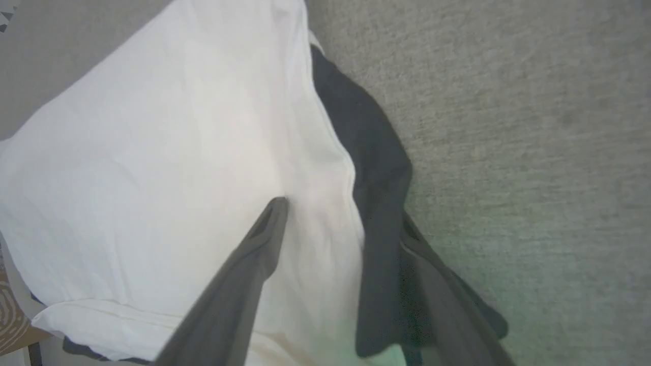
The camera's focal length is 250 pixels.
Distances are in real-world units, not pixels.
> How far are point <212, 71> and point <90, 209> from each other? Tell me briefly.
They're about 13.6cm apart.
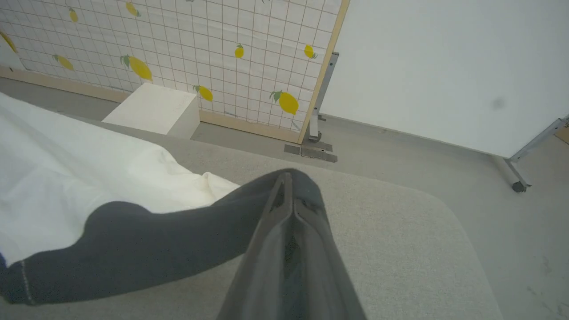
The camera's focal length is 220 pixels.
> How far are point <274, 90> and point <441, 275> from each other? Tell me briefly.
They're about 73.2cm apart.
